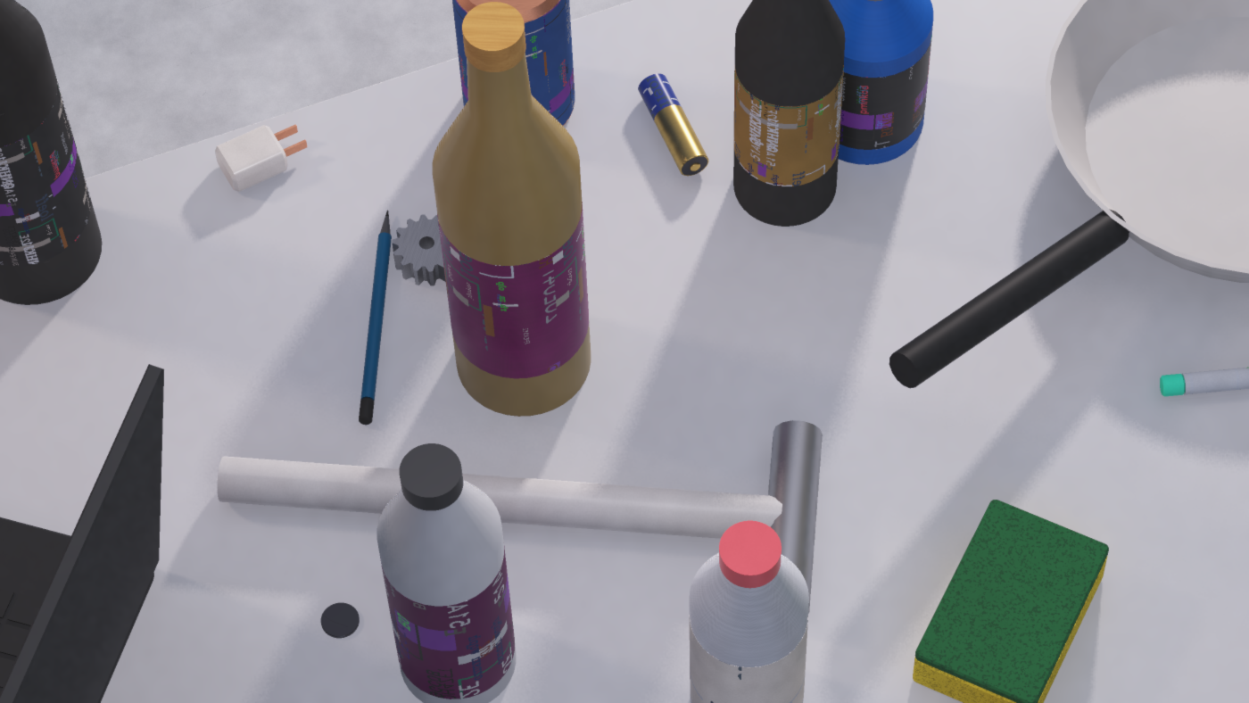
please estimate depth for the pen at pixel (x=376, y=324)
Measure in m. approx. 1.80 m
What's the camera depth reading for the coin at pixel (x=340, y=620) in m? approx. 1.71 m
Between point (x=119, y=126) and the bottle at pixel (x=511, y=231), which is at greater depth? point (x=119, y=126)
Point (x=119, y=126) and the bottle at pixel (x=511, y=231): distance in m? approx. 1.37 m
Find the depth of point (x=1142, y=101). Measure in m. approx. 1.88 m
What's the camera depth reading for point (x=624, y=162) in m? approx. 1.87 m
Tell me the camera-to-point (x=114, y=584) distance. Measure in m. approx. 1.61 m
